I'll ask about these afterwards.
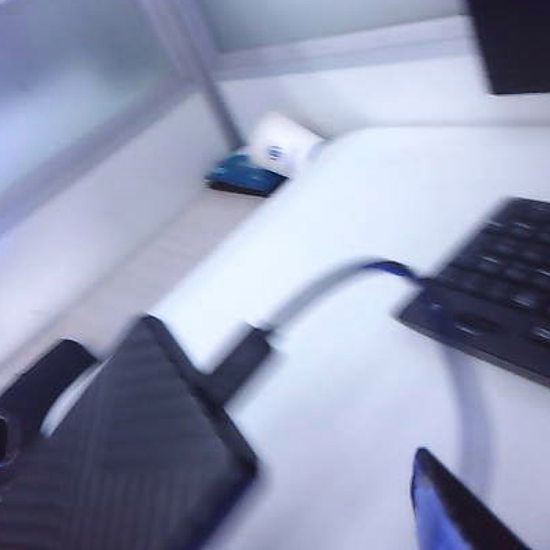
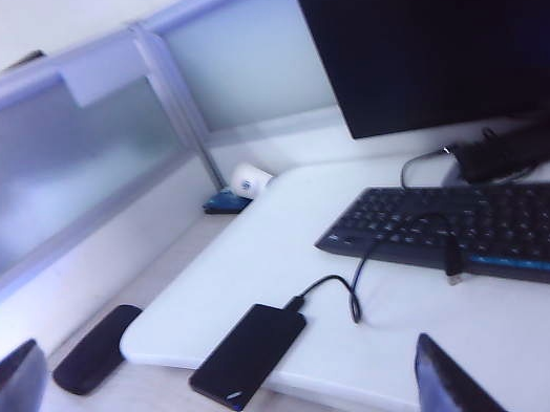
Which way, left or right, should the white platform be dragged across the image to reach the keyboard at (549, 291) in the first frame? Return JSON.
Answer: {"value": "right"}
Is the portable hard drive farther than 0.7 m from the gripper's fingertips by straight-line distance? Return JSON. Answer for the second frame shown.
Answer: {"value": false}
